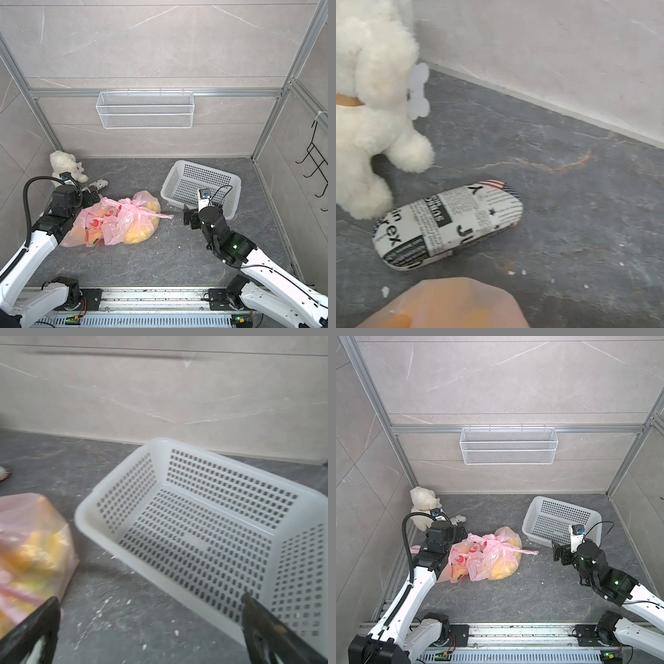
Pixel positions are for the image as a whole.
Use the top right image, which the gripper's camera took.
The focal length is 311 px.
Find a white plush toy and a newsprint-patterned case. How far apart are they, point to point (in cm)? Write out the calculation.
White plush toy: pixel (338, 87), depth: about 23.7 cm
Newsprint-patterned case: pixel (447, 227), depth: about 31.0 cm
Offset in the image plane: about 12.5 cm
Depth offset = 31.0 - 23.7 = 7.3 cm
Distance = sqrt(offset in the image plane^2 + depth offset^2) = sqrt(12.5^2 + 7.3^2) = 14.5 cm
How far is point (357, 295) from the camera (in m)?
0.299
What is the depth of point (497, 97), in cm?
47.9
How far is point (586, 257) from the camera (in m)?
0.370
